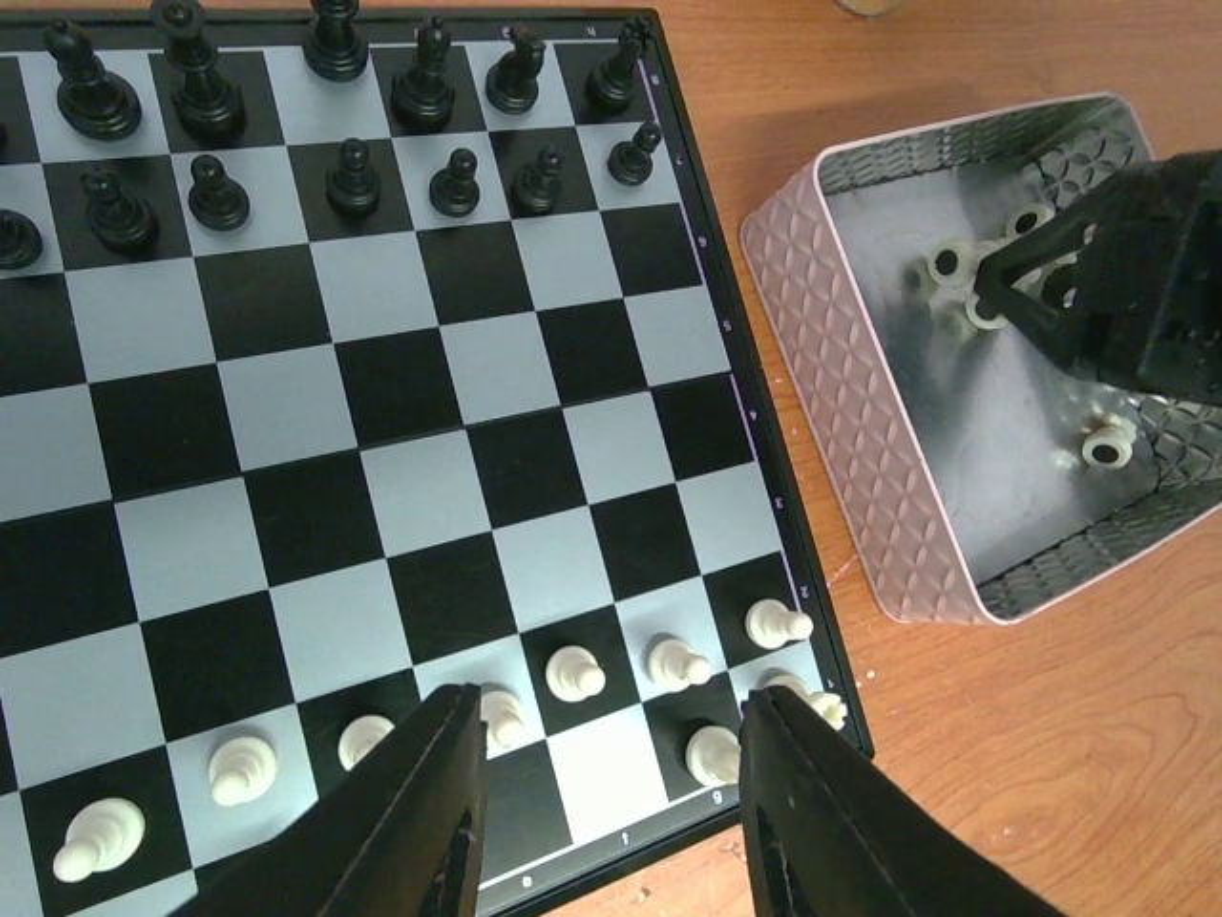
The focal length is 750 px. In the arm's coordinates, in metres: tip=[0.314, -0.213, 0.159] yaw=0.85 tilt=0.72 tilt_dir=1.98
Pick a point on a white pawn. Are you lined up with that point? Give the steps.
White pawn: at (104, 835)
Going straight down, the gripper lands at: (458, 669)
Offset right in the image ≈ -0.082 m
Offset up in the image ≈ -0.035 m
Image right, in the arm's axes = (cos(yaw), sin(yaw)) = (cos(0.85), sin(0.85)) = (0.660, 0.751)
Image up, in the arm's axes = (-sin(yaw), cos(yaw)) = (-0.751, 0.660)
Move = offset right × image right + offset up × image up = -0.082 × (0.660, 0.751) + (-0.035) × (-0.751, 0.660) = (-0.028, -0.085) m
New position = tip + move = (0.314, -0.213) + (-0.028, -0.085) = (0.286, -0.298) m
Length of the move = √((-0.028)² + (-0.085)²) = 0.089 m
Lined up (within 0.02 m)? 0.089 ≥ 0.02, so no
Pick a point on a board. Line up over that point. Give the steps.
Board: at (333, 467)
Going straight down, the gripper lands at: (458, 669)
Offset right in the image ≈ -0.037 m
Offset up in the image ≈ 0.056 m
Image right, in the arm's axes = (cos(yaw), sin(yaw)) = (cos(0.85), sin(0.85)) = (0.660, 0.751)
Image up, in the arm's axes = (-sin(yaw), cos(yaw)) = (-0.751, 0.660)
Move = offset right × image right + offset up × image up = -0.037 × (0.660, 0.751) + 0.056 × (-0.751, 0.660) = (-0.066, 0.009) m
New position = tip + move = (0.314, -0.213) + (-0.066, 0.009) = (0.248, -0.204) m
Length of the move = √((-0.066)² + 0.009²) = 0.067 m
Lined up before moving (within 0.02 m)? 0.067 ≥ 0.02, so no
